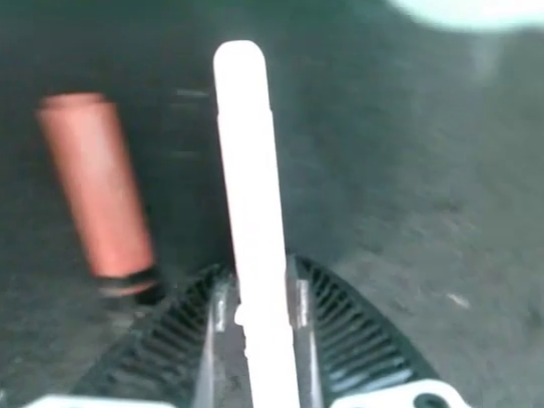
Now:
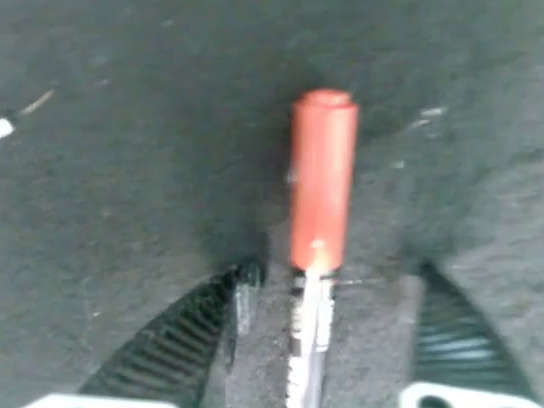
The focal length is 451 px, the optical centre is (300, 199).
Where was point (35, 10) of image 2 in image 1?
out of view
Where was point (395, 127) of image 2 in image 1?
[163, 120]
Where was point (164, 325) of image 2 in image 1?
on the gripper
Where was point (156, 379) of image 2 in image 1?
on the gripper
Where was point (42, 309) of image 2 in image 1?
out of view
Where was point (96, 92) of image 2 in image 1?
out of view
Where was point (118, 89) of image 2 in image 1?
out of view
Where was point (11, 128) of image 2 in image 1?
out of view
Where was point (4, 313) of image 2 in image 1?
out of view
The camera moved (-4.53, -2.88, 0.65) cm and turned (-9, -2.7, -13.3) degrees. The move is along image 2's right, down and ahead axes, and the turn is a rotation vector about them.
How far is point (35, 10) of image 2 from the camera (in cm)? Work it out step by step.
Match in image 1: out of view, so can't triangulate
Depth ~ 9.5 cm
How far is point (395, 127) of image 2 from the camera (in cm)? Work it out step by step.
Match in image 1: (163, 120)
Lens distortion: small
Corrected for the turn = (163, 120) rotated by (9, 2.7, 13.3) degrees = (211, 18)
Disparity in x = 211 - 395 = -184 px
Pixels from centre = 211 - 300 = -89 px
Depth = (focal length * move right - pixels from centre * move ahead) / disparity = (451 * (-4.53) - (-89) * 0.65) / (-184) = (-2043.03 - (-57.85)) / (-184) = -1985.18 / (-184) = 10.8 cm
